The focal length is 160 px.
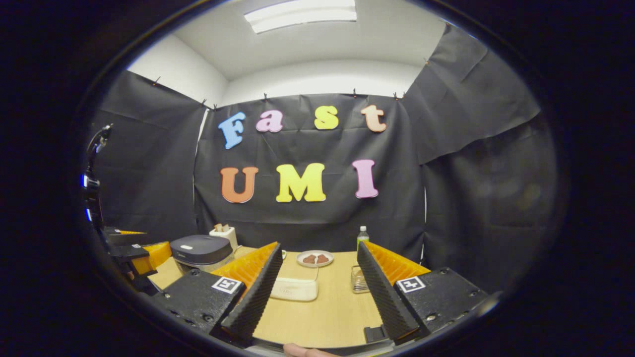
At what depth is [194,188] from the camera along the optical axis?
0.973 meters

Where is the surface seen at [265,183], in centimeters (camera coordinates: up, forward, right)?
(-0.7, 113.3, -38.8)

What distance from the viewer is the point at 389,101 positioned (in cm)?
121.4

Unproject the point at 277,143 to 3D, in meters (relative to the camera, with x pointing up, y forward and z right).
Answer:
(0.354, 1.198, -0.317)

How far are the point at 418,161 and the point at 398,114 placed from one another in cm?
51.0

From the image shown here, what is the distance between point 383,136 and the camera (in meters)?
1.146

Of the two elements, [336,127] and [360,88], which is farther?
[360,88]

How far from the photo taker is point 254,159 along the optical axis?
116.1cm

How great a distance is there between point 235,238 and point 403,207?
3.879 feet

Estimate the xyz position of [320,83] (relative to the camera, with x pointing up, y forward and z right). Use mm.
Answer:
(1292, 1490, 36)

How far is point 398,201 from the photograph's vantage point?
1045mm

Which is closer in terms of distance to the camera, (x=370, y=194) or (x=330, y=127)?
(x=370, y=194)

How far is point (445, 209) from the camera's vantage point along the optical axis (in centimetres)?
77.4

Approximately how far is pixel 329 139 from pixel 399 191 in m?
0.698

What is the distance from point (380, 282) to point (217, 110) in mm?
1784

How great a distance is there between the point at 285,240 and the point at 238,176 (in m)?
0.645

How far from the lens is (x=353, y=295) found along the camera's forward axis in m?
0.412

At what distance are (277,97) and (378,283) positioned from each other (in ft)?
5.287

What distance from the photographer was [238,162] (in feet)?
3.714

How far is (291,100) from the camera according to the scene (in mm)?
1262

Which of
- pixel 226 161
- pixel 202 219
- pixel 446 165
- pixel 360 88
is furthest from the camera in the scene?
pixel 360 88

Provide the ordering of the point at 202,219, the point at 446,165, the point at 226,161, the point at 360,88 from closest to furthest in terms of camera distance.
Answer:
the point at 446,165 → the point at 202,219 → the point at 226,161 → the point at 360,88

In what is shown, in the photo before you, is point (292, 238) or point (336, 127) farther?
point (336, 127)
